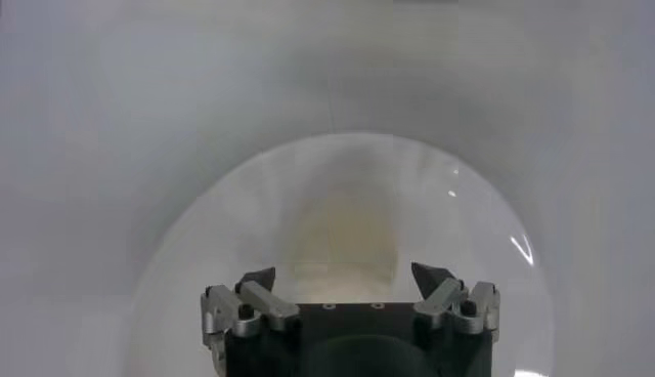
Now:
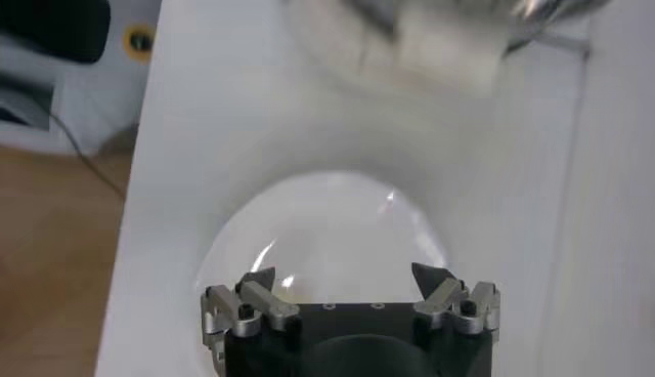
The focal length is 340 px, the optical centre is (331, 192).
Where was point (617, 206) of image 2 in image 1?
out of view
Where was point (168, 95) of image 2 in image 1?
[41, 35]
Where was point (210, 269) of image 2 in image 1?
[149, 324]
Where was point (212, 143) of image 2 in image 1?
[131, 110]
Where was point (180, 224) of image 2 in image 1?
[94, 252]
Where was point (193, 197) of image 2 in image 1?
[111, 203]
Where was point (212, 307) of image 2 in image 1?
on the gripper
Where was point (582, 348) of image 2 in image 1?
out of view
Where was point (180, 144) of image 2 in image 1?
[76, 117]
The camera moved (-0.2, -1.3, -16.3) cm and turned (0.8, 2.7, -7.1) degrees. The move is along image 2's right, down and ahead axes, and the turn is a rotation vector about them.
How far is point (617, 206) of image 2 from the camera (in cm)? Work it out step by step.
In image 1: out of view, so can't triangulate
Depth by eye ≈ 52.6 cm
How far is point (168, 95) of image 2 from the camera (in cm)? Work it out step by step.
In image 1: (41, 35)
Lens distortion: small
Corrected for the turn = (41, 35) rotated by (-0.8, -2.7, 7.1) degrees = (37, -2)
Parallax in x = 37 - 168 = -131 px
Pixels from centre = 37 - 331 = -294 px
Depth = (focal length × move right - pixels from centre × move ahead) / parallax = (340 × (-0.2) - (-294) × (-16.3)) / (-131) = (-68 - 4792.2) / (-131) = -4860.2 / (-131) = 37.1 cm
